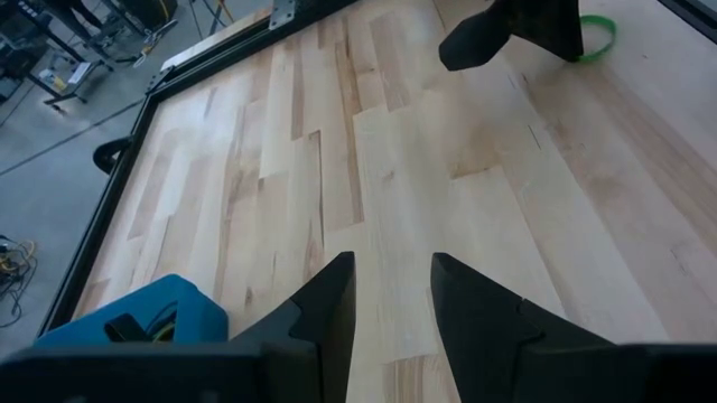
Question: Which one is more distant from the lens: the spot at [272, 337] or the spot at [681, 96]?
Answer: the spot at [681, 96]

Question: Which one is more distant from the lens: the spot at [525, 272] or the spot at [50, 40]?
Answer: the spot at [50, 40]

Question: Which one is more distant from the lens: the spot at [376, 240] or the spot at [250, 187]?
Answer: the spot at [250, 187]

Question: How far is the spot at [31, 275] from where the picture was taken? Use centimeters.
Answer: around 223.2 centimeters

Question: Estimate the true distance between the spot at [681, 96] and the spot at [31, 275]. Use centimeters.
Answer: around 306.3 centimeters

